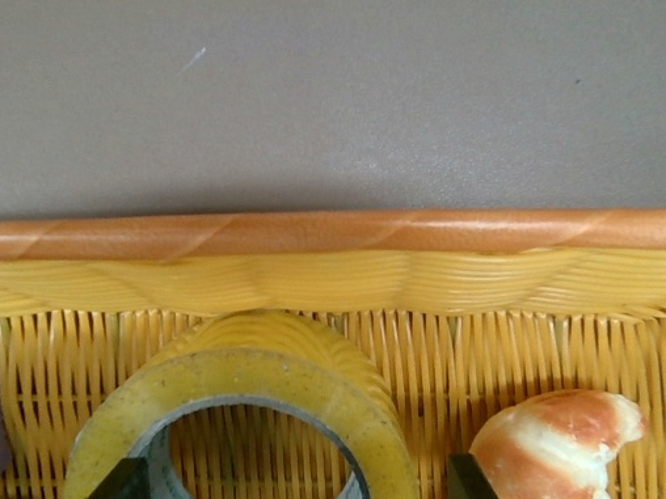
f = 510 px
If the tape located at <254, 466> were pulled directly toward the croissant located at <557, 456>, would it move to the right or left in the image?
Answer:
right
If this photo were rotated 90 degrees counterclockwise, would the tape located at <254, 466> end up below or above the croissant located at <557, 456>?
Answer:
below
